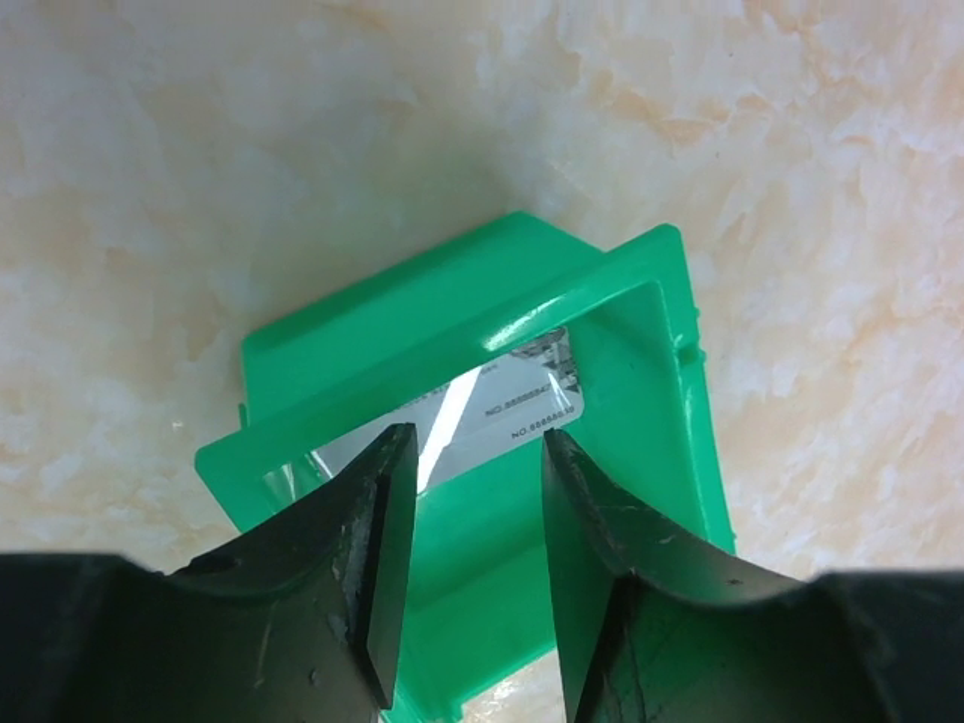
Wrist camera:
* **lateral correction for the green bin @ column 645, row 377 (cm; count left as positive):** -4.8
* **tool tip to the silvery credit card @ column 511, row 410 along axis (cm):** 4.8
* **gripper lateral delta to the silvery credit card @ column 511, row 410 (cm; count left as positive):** -1.2
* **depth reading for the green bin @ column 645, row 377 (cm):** 18.4
